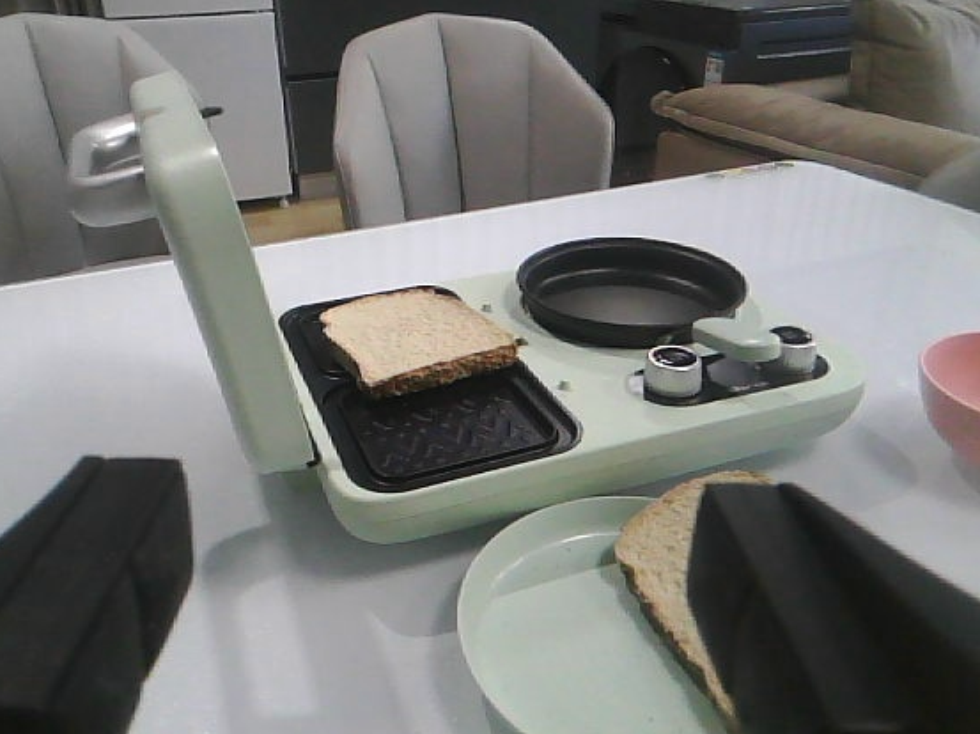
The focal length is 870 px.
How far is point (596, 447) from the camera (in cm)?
48.0
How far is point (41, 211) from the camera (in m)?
1.619
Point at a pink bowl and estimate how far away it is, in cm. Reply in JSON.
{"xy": [964, 369], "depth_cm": 58.3}
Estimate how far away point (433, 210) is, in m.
1.492
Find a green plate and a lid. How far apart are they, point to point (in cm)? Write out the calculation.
Green plate: pixel (562, 649), depth ≈ 42.1 cm
Lid: pixel (188, 187), depth ≈ 35.0 cm
Difference across the image ≈ 26.5 cm
Depth difference = 42.1 - 35.0 = 7.1 cm
Straight-line distance = √(difference across the image² + depth difference²) = √(26.5² + 7.1²) = 27.4 cm
